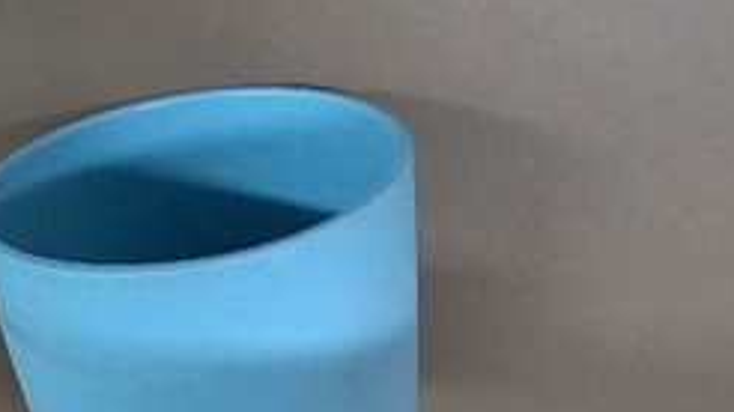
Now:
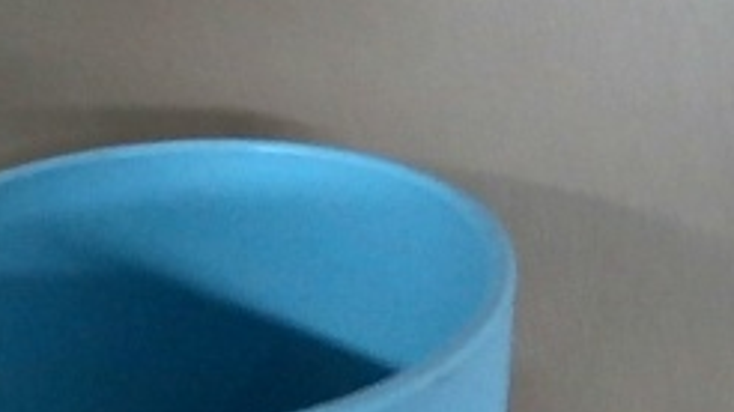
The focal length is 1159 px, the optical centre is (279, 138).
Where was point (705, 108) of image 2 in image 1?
out of view
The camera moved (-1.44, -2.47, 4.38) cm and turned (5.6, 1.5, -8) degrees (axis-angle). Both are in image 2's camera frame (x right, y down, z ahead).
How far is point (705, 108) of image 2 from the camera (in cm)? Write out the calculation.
In image 1: out of view, so can't triangulate
Depth by eye: about 17.7 cm
